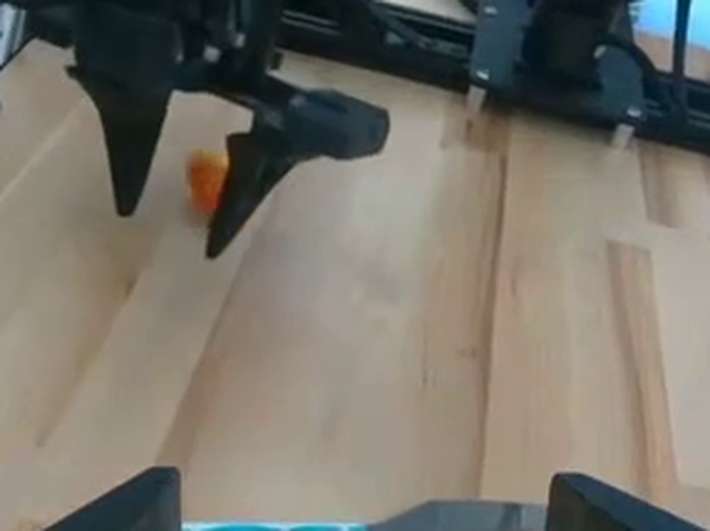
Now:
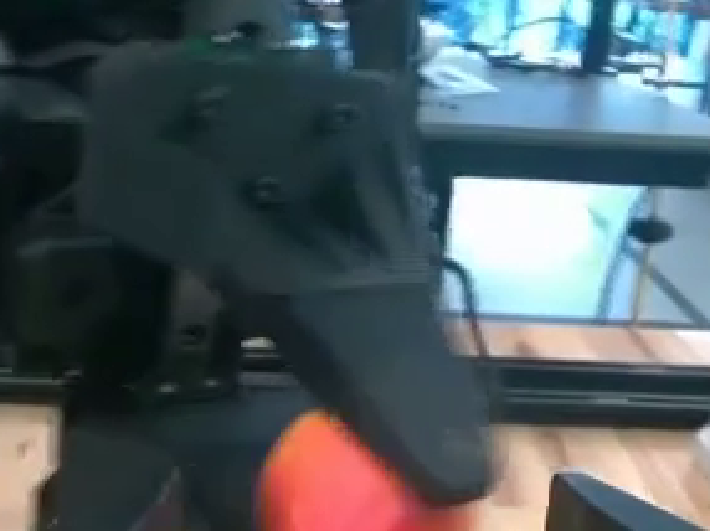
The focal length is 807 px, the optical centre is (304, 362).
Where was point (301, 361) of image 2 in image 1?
moved
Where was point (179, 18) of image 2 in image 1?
out of view
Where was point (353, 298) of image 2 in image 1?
moved
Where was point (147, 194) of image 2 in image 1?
out of view
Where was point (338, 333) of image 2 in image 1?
moved
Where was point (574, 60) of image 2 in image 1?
out of view
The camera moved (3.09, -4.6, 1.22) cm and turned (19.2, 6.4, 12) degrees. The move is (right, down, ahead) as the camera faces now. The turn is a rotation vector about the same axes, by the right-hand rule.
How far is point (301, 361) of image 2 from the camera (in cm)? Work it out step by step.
Same point in image 1: it moved, so can't triangulate
Estimated depth ≈ 11.6 cm
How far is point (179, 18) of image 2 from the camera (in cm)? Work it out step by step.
Same point in image 1: out of view, so can't triangulate
Estimated depth ≈ 14.8 cm
